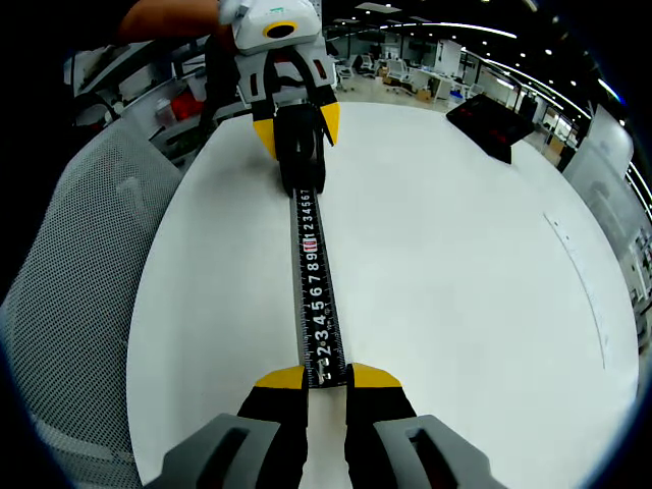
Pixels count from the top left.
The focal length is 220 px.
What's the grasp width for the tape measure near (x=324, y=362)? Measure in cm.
2.3

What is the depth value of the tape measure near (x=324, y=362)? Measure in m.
0.117

